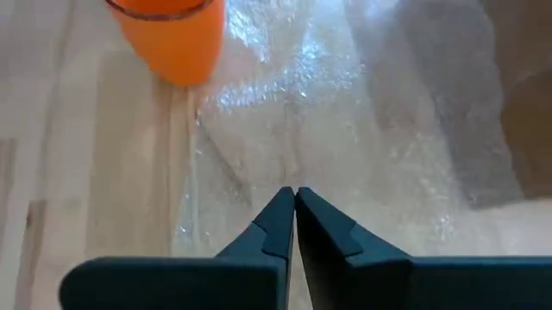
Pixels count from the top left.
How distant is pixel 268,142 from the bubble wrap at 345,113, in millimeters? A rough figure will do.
84 millimetres
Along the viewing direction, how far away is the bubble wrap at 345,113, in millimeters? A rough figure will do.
278 millimetres
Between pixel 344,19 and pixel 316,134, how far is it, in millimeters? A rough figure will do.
151 millimetres
